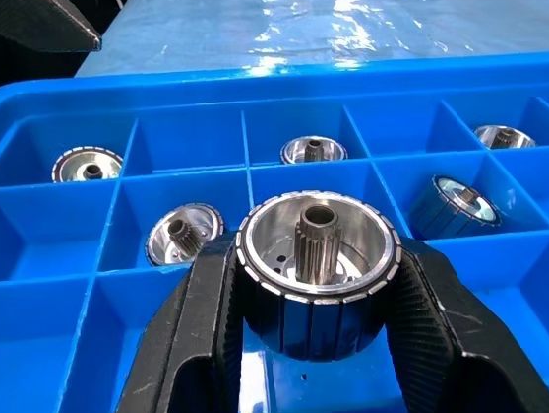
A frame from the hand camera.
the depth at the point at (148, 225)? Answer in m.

~0.174 meters

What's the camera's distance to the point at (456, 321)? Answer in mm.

~63 millimeters

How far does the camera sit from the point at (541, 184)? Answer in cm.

~18.9 centimeters

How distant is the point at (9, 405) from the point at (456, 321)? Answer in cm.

~14.3 centimeters

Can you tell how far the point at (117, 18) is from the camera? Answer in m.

~0.472 meters

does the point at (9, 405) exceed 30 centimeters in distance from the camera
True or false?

false

